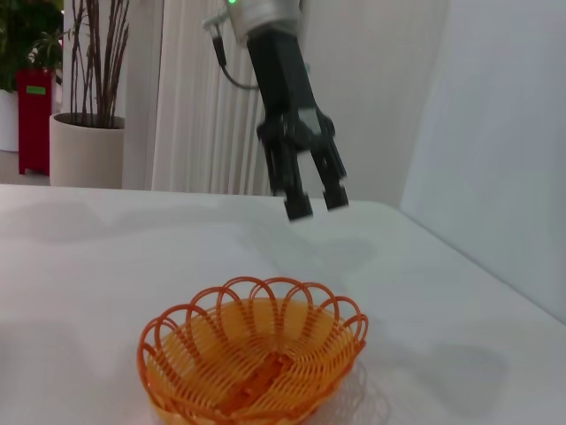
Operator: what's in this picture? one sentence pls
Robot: A dark robot gripper hangs above an orange woven basket on a white table.
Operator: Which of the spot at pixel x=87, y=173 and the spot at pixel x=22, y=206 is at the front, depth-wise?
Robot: the spot at pixel x=22, y=206
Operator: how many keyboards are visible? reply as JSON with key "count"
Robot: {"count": 0}
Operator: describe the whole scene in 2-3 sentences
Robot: An orange woven basket with a looped rim sits on a white table, with a dark reddish-brown item inside it. A robot arm with a dark two-finger gripper reaches down from above. Behind the table are a white curtain-like backdrop, a pale planter with tall thin stems, and some green foliage near a red object.
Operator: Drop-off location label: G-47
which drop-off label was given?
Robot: G-47
